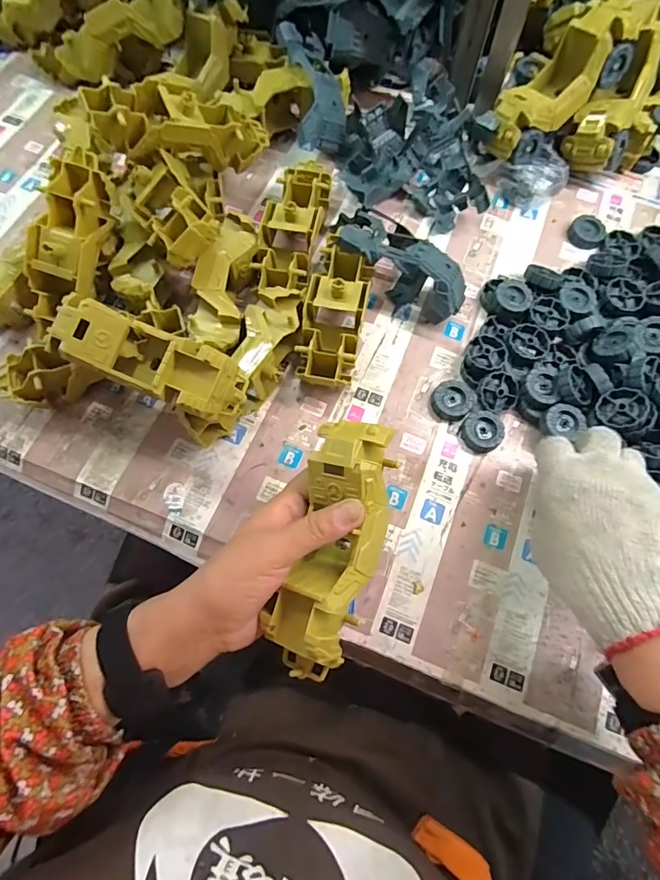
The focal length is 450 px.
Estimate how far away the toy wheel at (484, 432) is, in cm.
42.1
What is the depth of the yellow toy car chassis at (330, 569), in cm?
30.8
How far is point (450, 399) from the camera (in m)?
0.425
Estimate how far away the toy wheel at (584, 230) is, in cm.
50.6
